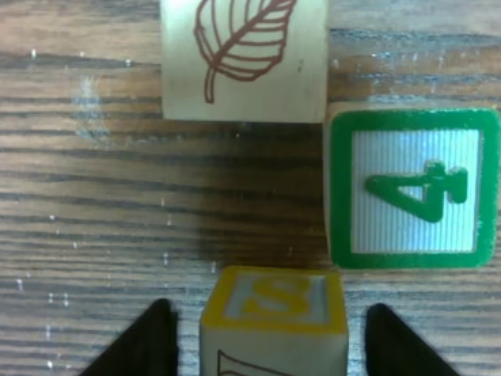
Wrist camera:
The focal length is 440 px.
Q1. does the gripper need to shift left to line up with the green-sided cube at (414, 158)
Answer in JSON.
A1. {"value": false}

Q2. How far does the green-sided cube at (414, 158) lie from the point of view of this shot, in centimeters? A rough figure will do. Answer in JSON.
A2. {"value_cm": 8}

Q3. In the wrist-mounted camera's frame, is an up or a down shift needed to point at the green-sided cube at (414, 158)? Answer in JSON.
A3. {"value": "up"}

